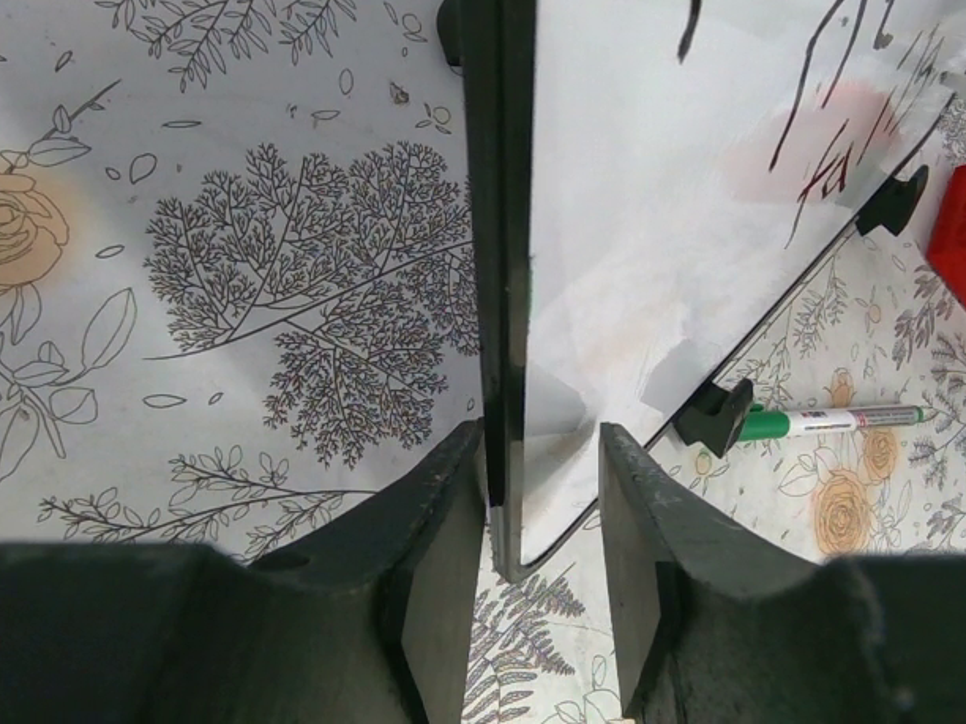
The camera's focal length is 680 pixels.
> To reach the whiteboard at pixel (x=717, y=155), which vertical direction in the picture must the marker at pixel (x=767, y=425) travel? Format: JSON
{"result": "up"}
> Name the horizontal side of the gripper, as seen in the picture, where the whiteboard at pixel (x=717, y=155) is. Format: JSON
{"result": "right"}
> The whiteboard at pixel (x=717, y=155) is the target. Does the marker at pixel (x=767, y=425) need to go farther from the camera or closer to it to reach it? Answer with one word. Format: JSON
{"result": "closer"}
